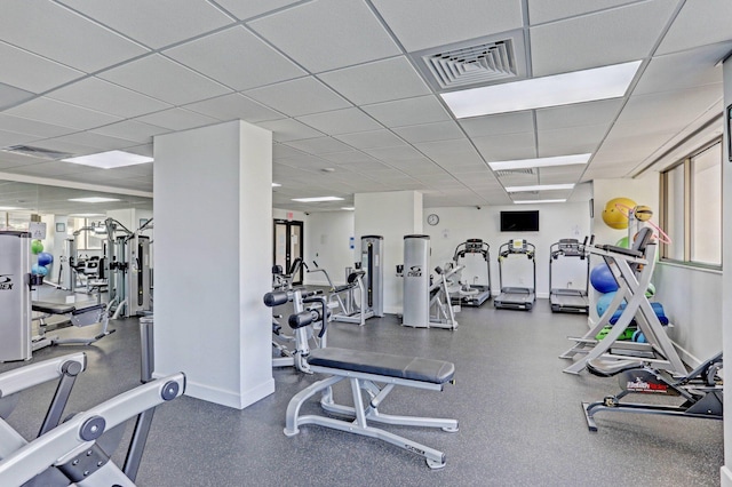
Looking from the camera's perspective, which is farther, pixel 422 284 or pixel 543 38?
pixel 422 284

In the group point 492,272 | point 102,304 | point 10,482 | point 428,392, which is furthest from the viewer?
point 492,272

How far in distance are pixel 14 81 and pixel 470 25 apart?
8.92 feet

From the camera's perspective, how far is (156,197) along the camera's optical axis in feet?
12.1

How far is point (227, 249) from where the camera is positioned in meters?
3.23

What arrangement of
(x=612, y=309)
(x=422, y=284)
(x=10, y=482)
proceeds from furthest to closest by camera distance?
(x=422, y=284), (x=612, y=309), (x=10, y=482)

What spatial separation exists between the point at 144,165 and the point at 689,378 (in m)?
5.89

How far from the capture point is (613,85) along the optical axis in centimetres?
250

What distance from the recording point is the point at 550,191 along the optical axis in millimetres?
7363

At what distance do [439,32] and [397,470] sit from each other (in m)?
2.42

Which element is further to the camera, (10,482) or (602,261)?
(602,261)

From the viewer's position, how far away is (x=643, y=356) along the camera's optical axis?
446cm

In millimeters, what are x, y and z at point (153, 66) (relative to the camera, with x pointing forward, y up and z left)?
(2184, 1000, 1201)

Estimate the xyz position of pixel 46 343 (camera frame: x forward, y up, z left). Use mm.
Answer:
(4957, -1286, 4107)

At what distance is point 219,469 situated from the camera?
2350mm

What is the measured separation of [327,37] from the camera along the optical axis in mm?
1867

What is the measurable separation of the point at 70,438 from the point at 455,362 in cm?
388

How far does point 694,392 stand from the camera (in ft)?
8.95

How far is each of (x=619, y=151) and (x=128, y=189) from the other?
7.50 meters

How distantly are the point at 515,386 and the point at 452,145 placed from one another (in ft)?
8.03

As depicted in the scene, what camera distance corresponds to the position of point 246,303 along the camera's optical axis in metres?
3.21

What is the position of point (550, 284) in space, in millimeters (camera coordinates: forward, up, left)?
(9266, -975, -4435)

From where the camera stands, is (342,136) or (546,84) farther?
(342,136)
